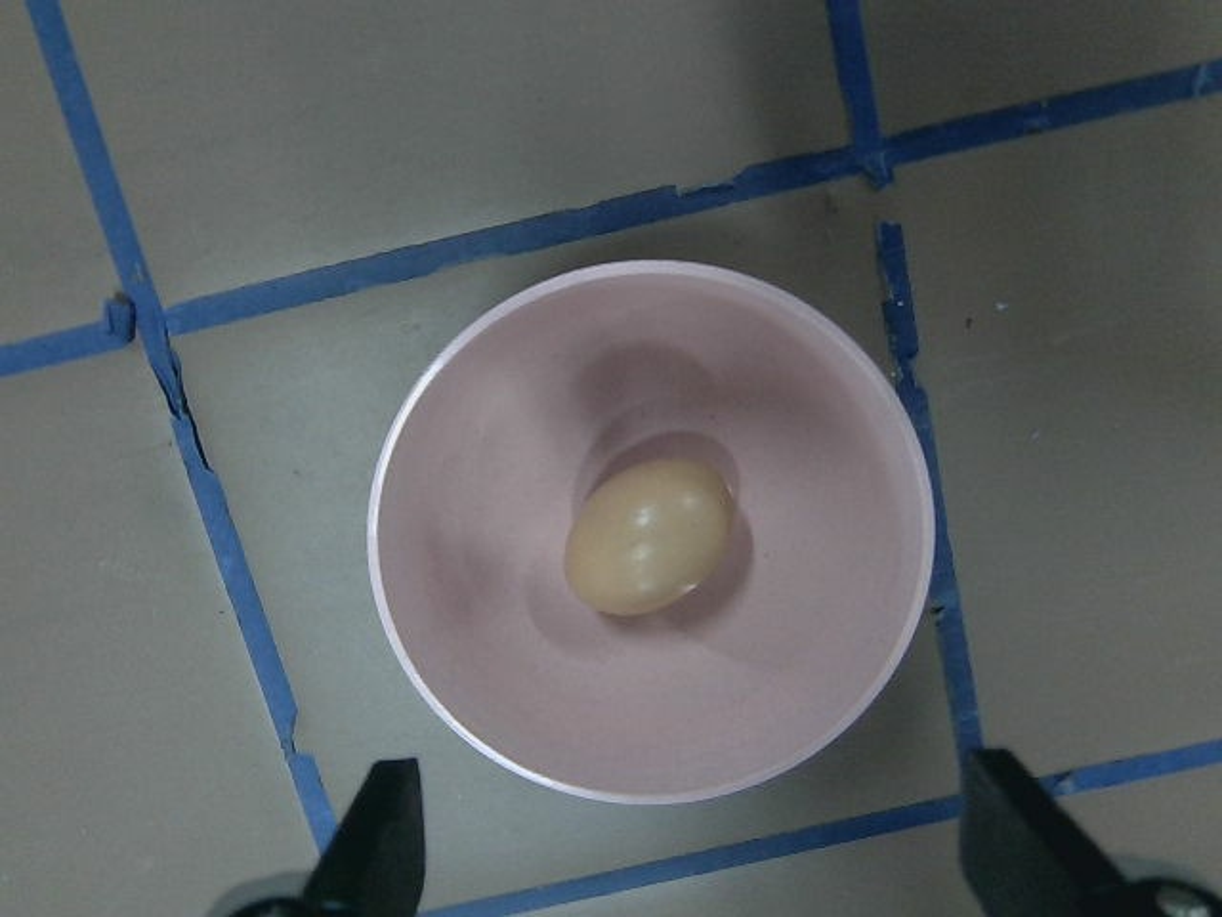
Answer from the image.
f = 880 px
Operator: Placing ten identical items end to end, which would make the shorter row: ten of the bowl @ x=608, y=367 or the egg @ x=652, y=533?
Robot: The egg.
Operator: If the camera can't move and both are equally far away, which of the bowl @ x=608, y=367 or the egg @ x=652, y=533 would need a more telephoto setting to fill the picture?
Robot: The egg.
